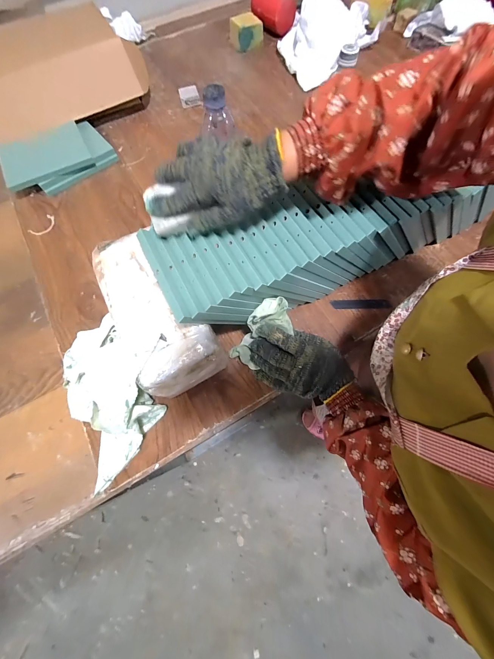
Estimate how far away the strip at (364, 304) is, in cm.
43.5
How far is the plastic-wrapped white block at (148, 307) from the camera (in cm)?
37.1
